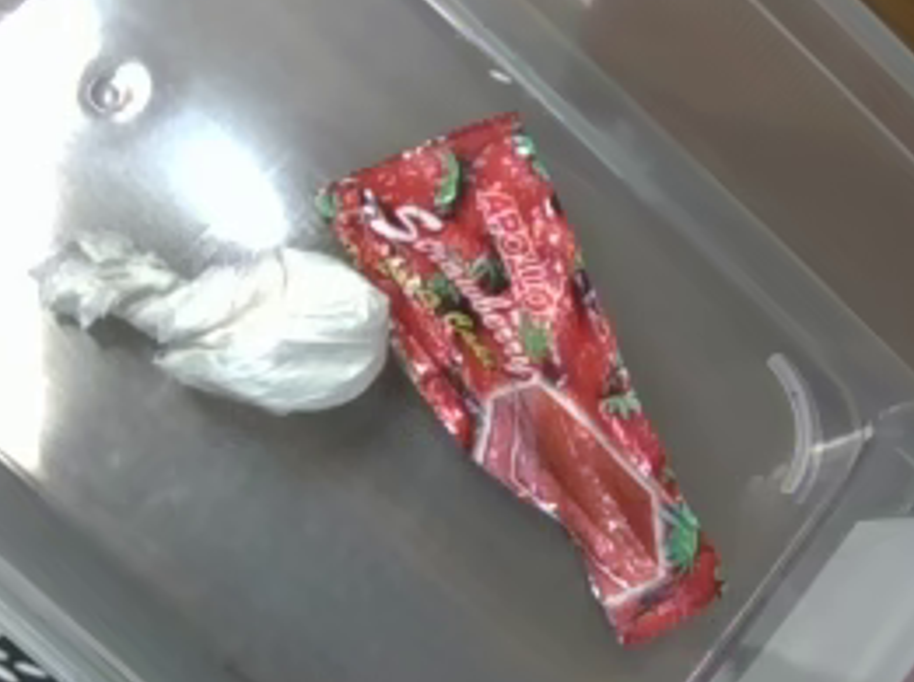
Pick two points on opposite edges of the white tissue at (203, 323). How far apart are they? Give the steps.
Real size ≈ 7.7 cm
Endpoints: (58, 312), (386, 338)
Apparent size = √((386 - 58)² + (338 - 312)²) = 329 px
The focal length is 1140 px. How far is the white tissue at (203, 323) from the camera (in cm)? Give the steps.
Distance from the camera = focal length × real size / apparent size = 1140 × 7.7 / 329 = 26.7 cm
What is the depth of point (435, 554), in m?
0.28
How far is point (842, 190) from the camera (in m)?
0.27
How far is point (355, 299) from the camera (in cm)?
24.9
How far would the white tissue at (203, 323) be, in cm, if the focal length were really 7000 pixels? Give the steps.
Distance from the camera = focal length × real size / apparent size = 7000 × 7.7 / 329 = 163.8 cm
